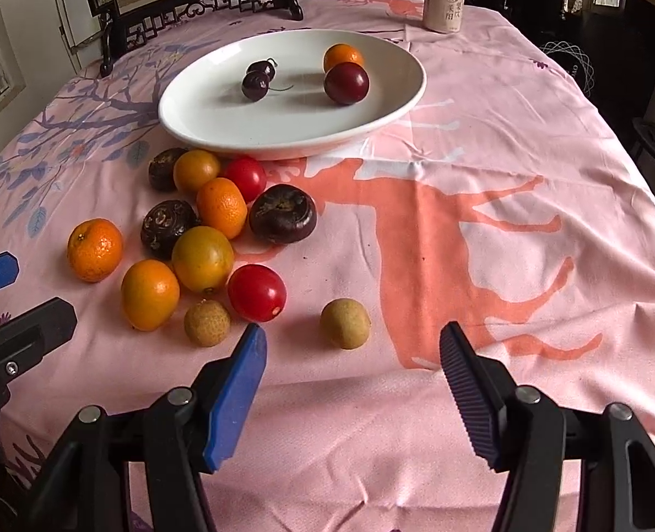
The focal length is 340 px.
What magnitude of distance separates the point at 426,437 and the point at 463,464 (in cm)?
2.2

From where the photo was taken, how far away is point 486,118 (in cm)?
27.2

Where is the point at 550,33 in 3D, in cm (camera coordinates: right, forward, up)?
(156.3, 158.7, 164.5)

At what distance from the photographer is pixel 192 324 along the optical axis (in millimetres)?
161

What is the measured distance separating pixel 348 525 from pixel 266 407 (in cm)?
6.8

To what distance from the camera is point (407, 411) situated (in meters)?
0.144

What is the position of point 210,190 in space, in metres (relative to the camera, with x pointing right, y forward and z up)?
(-0.072, 0.193, 0.044)

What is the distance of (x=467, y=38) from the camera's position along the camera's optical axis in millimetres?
404

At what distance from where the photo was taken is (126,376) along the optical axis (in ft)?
0.532

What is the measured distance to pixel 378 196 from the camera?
0.739 feet

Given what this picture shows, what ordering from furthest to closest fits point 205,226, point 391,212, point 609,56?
point 609,56
point 391,212
point 205,226

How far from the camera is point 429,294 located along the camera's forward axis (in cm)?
18.2

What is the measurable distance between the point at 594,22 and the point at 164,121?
2470mm

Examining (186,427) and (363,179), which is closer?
(186,427)

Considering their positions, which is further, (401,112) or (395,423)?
(401,112)

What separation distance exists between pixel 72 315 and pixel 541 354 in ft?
0.708

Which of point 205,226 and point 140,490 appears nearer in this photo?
point 140,490

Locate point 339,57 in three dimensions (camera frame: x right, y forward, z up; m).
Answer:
(0.008, 0.281, 0.199)

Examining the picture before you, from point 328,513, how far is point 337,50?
13.87 inches

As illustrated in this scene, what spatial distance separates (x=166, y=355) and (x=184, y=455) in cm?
12.8

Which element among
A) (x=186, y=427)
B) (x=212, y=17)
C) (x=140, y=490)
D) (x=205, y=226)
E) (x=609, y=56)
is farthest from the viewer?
(x=609, y=56)

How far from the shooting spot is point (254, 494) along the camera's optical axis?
117 mm

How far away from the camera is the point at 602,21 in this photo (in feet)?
3.662
